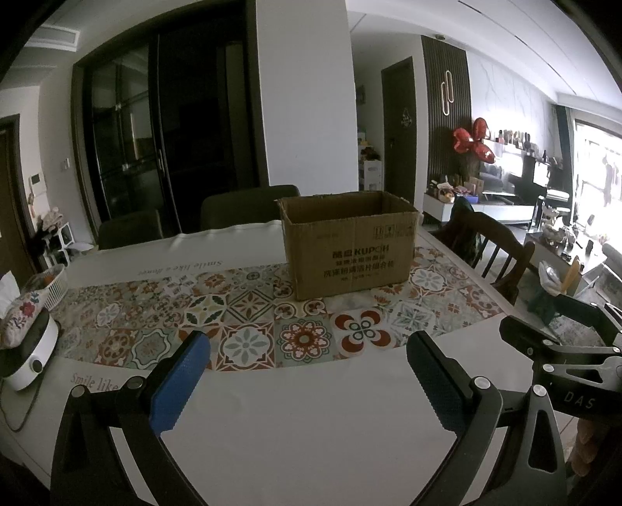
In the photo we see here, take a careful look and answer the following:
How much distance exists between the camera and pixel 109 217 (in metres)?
1.434

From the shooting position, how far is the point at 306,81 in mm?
1159

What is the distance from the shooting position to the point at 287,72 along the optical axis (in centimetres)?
110.9

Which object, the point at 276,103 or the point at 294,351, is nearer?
the point at 294,351

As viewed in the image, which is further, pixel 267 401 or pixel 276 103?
pixel 276 103

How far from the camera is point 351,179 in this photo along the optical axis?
1.530 meters

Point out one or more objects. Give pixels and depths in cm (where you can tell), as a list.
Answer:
- white appliance (27, 358)
- open brown cardboard box (350, 245): 38.5 cm
- white basket (53, 284)

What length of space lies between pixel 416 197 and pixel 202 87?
2.538 metres

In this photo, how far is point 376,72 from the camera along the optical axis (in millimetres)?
2736

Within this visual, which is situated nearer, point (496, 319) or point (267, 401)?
point (267, 401)

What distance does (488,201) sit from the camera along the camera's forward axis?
2.182 metres

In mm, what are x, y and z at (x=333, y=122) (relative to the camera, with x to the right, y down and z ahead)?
(158, -899, 1321)

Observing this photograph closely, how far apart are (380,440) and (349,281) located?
275 mm

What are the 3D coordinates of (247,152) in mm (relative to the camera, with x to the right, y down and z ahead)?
(-412, -763, 1464)

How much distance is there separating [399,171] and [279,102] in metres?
2.294

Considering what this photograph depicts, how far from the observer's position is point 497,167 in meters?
2.234

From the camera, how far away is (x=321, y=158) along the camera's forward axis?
142.9 centimetres

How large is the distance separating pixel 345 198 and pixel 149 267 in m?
0.572
